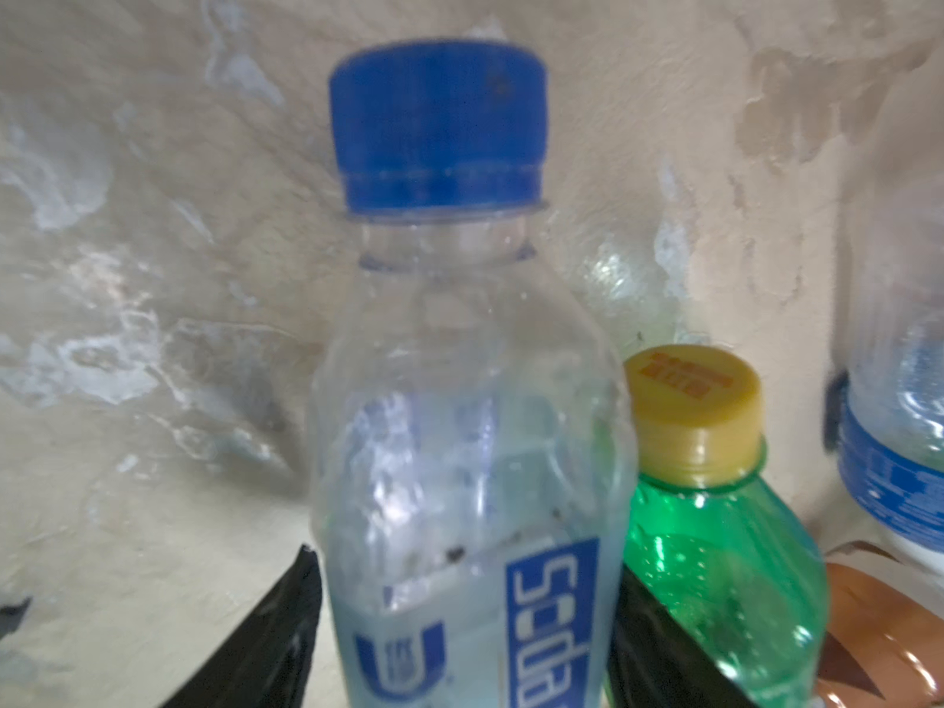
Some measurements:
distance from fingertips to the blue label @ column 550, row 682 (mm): 30
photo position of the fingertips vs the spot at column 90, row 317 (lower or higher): lower
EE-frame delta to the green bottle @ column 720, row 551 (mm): right: 60, up: 8 and back: 2
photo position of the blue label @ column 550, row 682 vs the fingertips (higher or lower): lower
